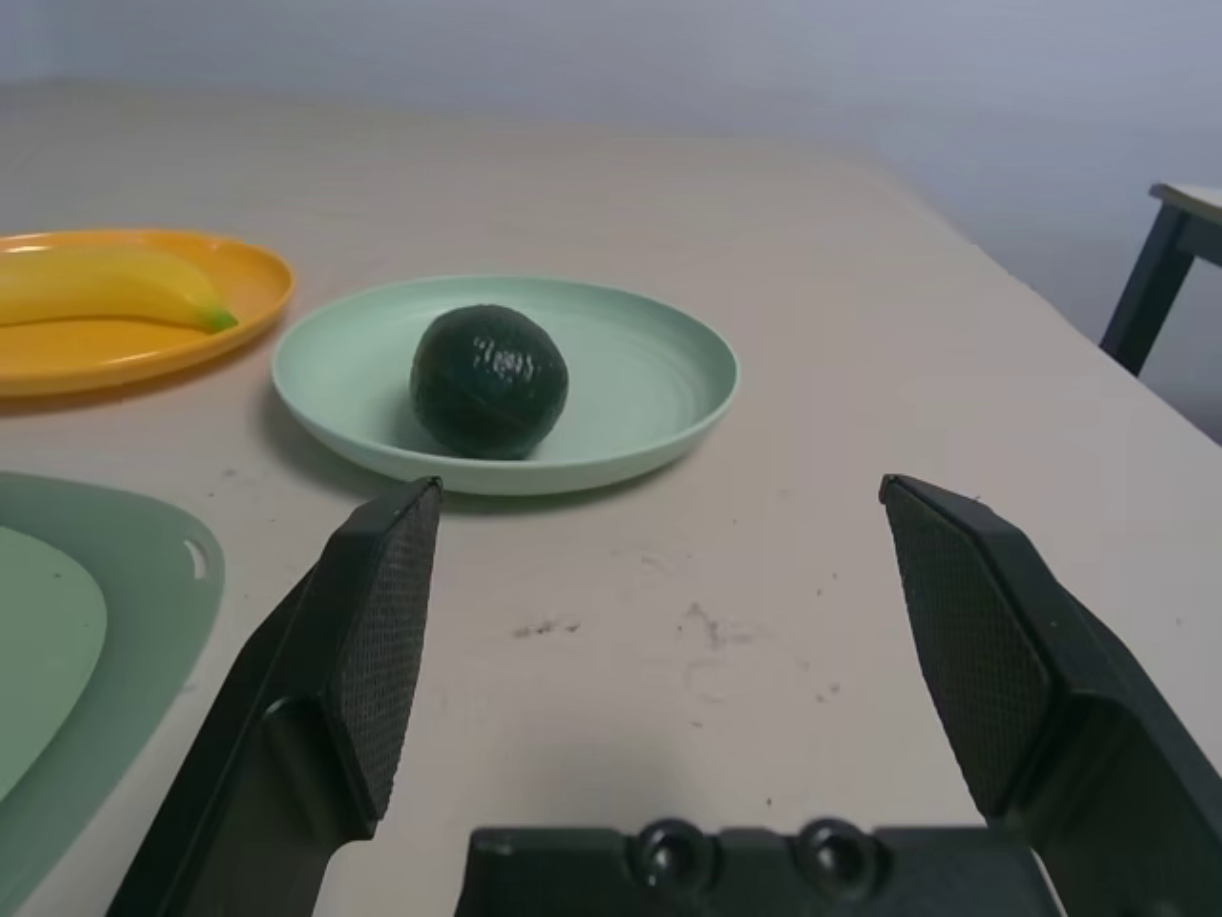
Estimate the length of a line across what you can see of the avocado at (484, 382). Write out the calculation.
Actual span ≈ 5.4 cm
Opposite edges: (409, 382), (568, 382)
Span in the image = 568 - 409 = 159 px
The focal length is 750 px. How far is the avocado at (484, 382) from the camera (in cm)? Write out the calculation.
Depth = focal length × actual span / span in the image = 750 × 5.4 / 159 = 25.5 cm
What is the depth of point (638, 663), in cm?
20.1
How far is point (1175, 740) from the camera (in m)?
0.07
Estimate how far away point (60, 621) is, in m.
0.20
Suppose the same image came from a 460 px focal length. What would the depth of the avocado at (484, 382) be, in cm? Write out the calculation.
Depth = focal length × actual span / span in the image = 460 × 5.4 / 159 = 15.6 cm
